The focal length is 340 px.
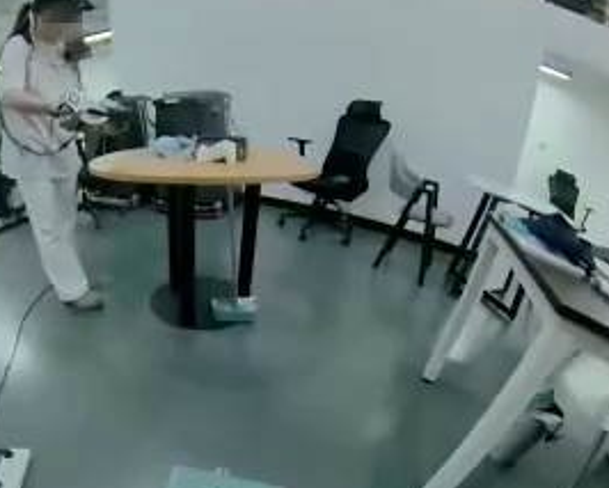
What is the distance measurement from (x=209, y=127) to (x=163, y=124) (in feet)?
1.204

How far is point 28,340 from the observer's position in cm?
126.5

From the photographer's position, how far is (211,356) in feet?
4.585

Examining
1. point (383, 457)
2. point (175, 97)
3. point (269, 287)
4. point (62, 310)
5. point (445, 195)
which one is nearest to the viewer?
point (383, 457)

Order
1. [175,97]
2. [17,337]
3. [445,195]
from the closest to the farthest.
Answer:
[17,337] → [175,97] → [445,195]

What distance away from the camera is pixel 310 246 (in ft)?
9.071

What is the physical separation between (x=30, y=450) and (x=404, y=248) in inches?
117.12

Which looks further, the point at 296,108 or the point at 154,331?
the point at 296,108

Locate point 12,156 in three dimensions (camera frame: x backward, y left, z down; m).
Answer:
(-1.252, 1.216, -0.498)

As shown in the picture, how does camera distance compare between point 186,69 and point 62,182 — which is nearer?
point 62,182

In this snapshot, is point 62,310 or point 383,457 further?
point 62,310

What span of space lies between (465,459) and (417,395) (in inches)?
25.11

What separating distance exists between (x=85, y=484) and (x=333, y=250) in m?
2.311

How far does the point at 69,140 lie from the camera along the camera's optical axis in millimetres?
1388

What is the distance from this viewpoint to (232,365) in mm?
1369

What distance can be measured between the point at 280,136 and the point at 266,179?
2153 mm

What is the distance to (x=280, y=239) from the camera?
280.6 cm

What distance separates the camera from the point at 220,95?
2.851m

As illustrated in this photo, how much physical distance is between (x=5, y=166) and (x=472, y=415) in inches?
92.50

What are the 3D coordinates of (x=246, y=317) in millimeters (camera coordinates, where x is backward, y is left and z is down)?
(-1677, 276, 349)

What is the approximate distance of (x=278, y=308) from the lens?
1861 millimetres

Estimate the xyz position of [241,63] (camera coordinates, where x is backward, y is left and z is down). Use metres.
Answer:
(-3.108, 0.459, -1.600)

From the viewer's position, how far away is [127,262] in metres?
2.133
